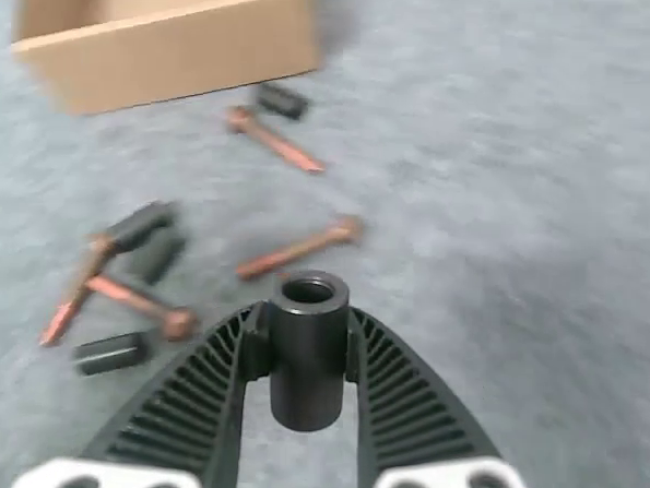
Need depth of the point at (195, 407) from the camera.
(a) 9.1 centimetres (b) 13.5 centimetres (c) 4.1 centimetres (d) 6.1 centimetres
a

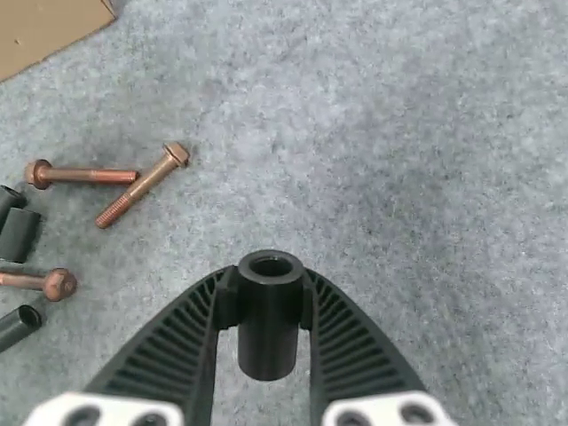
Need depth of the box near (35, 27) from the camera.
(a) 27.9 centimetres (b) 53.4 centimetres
a

